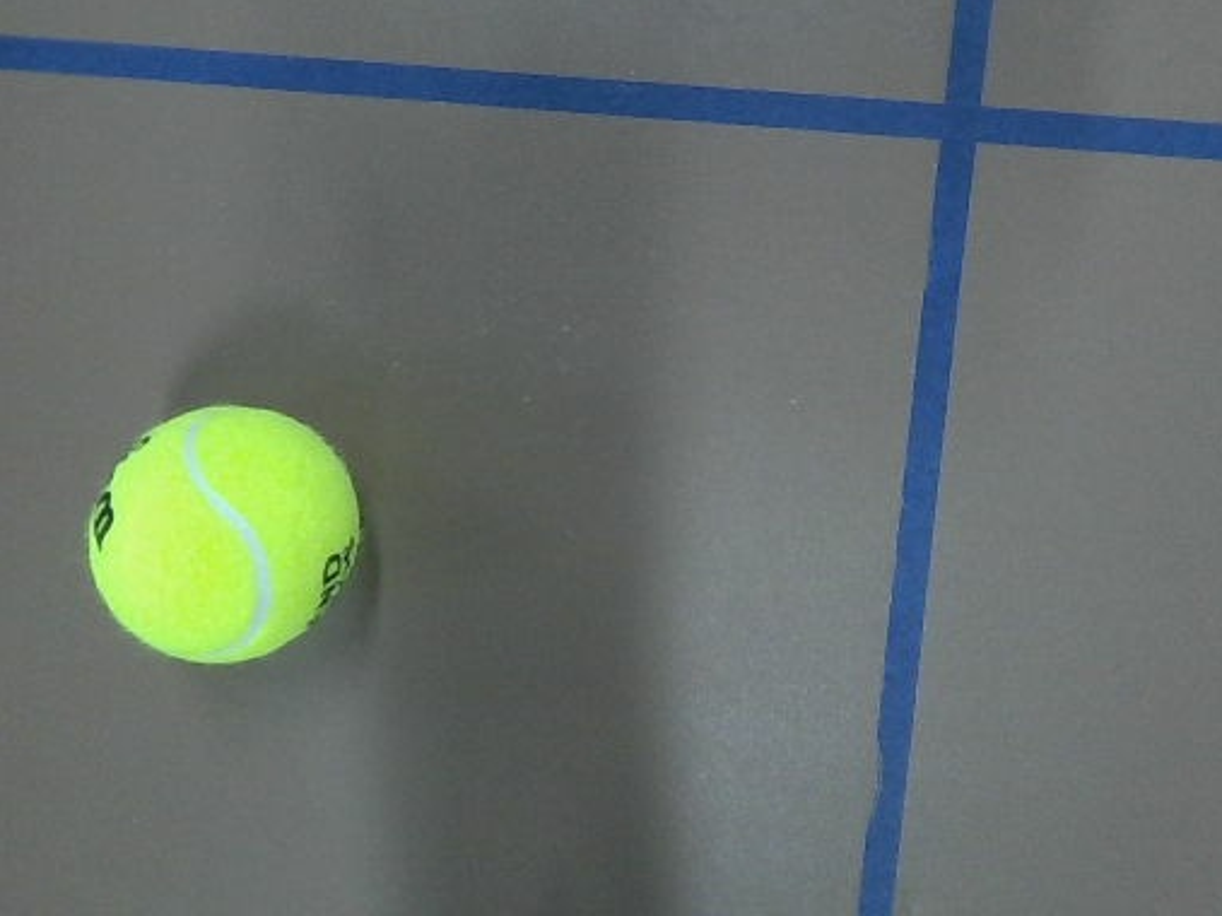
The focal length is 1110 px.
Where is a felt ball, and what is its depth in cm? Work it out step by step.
Location: (222, 531)
Edge pixels: (140, 640), (306, 427)
Size in pixels = sqrt((306 - 140)^2 + (640 - 427)^2) = 270 px
Physical size: about 6.7 cm
Depth = focal length * physical size / size in pixels = 1110 * 6.7 / 270 = 27.5 cm
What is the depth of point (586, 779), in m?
0.341
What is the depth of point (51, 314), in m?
0.342
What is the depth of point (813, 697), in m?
0.333
